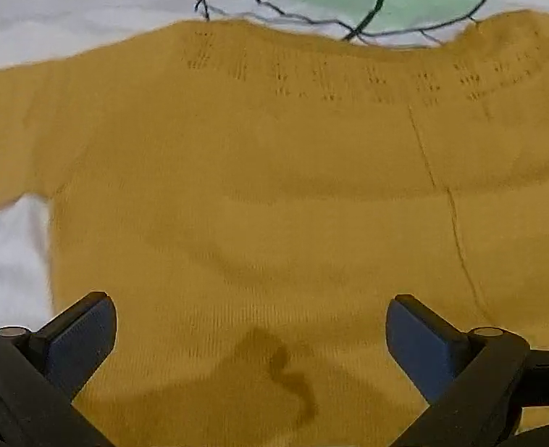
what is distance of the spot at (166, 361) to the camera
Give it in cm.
The spot at (166, 361) appears at a camera distance of 22.3 cm.

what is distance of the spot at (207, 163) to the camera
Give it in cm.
The spot at (207, 163) appears at a camera distance of 29.7 cm.

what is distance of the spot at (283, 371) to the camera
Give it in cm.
The spot at (283, 371) appears at a camera distance of 22.0 cm.

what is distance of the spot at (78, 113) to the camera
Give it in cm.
The spot at (78, 113) appears at a camera distance of 32.1 cm.

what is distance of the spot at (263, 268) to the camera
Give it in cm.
The spot at (263, 268) appears at a camera distance of 25.5 cm.

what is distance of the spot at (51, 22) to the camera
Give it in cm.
The spot at (51, 22) appears at a camera distance of 38.7 cm.

